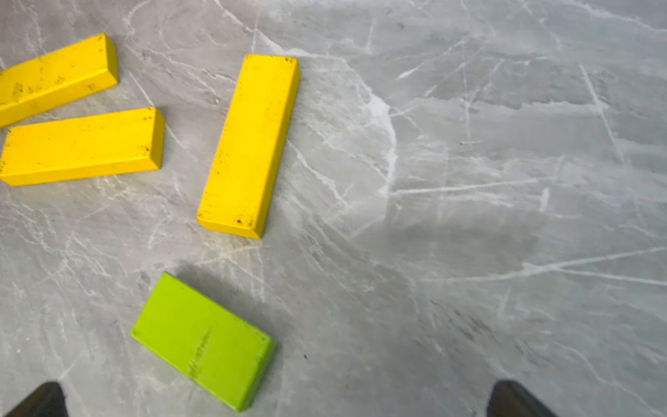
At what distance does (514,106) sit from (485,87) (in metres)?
0.016

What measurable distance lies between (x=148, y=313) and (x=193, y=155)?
3.18 inches

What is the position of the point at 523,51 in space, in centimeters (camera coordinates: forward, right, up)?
(23.1, 9.7, 7.7)

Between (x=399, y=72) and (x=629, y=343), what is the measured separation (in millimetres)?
146

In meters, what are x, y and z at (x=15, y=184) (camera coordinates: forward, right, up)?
(0.221, -0.179, 0.012)

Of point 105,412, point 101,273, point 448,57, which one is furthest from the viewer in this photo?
point 448,57

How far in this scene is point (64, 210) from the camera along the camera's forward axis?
0.717ft

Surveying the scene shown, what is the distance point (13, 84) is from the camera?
0.770 ft

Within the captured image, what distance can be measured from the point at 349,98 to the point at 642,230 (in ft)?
0.451

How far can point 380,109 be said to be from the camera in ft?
0.740

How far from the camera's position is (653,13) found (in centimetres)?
23.3

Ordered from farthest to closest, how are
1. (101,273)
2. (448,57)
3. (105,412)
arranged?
(448,57)
(101,273)
(105,412)

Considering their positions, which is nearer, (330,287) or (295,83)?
(330,287)

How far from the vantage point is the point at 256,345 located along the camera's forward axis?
0.588 ft

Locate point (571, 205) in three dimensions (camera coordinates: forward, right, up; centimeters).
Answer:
(20.3, 10.2, 0.3)

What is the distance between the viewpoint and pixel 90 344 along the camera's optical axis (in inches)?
7.68

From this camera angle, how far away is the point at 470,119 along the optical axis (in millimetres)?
220

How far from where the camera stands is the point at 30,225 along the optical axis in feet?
0.710

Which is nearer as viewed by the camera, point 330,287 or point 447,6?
point 330,287

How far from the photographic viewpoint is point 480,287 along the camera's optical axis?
193mm

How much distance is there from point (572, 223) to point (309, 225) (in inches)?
4.45

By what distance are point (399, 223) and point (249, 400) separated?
0.095 metres

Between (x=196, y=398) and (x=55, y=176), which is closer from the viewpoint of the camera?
(x=196, y=398)
